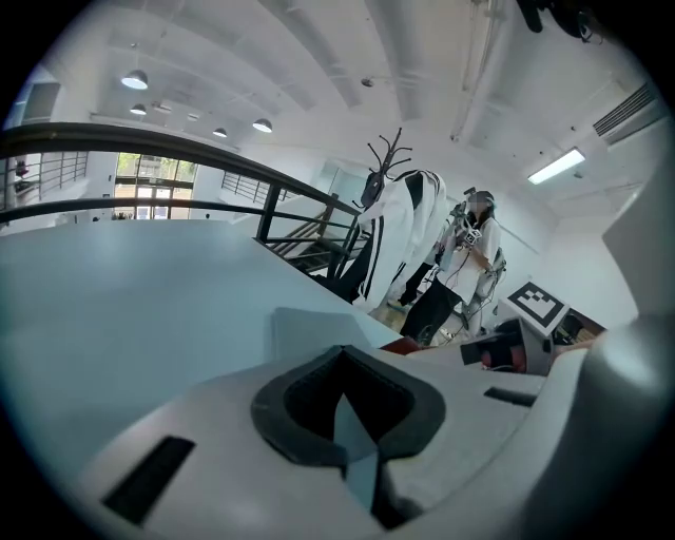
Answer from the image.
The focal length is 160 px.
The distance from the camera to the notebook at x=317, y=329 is nine inches.
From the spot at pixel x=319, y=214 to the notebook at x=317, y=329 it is one hundred fifty-five inches.
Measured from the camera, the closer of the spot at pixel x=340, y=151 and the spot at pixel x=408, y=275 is the spot at pixel x=408, y=275.
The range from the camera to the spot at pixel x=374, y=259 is fifteen inches.
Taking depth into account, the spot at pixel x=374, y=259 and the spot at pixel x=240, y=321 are twelve inches apart.
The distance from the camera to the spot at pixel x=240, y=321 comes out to eight inches.
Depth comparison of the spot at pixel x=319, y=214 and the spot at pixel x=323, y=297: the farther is the spot at pixel x=319, y=214.
